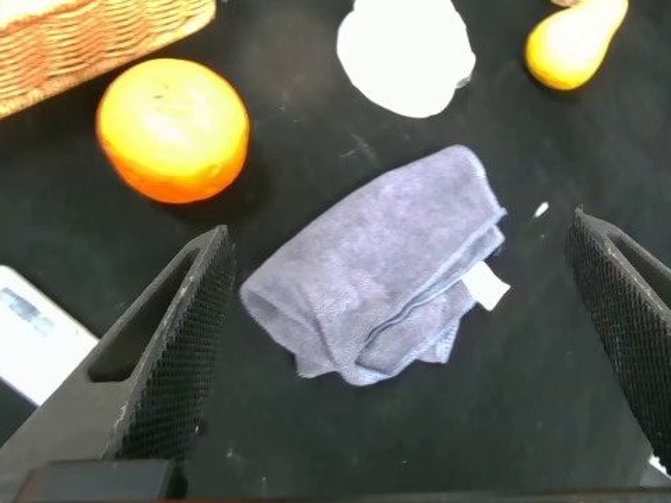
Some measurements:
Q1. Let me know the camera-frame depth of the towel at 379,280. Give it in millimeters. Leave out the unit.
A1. 276

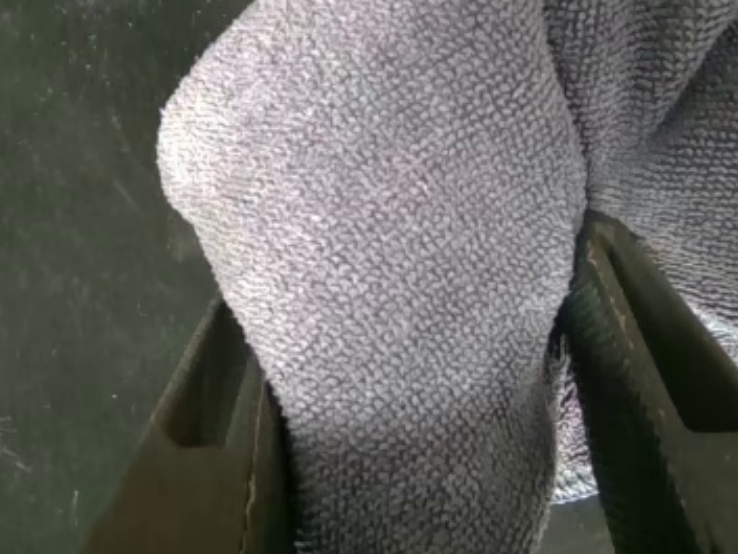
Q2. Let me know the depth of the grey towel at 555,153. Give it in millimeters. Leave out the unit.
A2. 86

